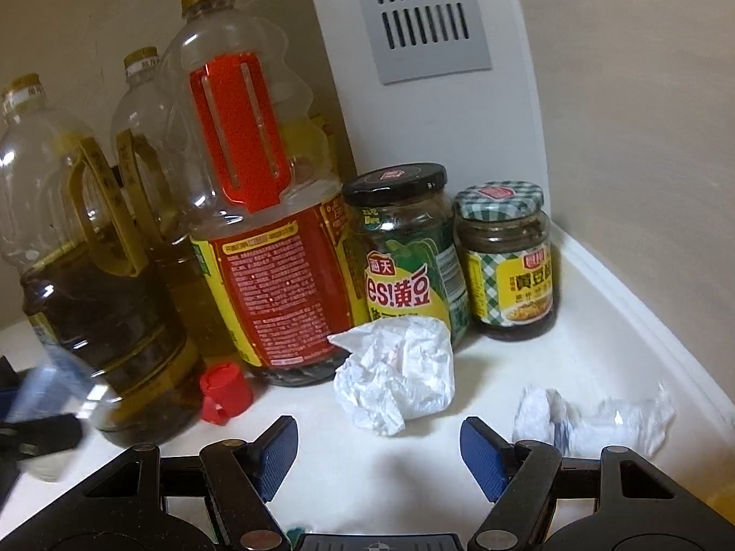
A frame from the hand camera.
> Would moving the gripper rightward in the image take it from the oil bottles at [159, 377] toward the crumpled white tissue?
yes
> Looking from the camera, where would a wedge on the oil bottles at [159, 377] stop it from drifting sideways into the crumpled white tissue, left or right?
right
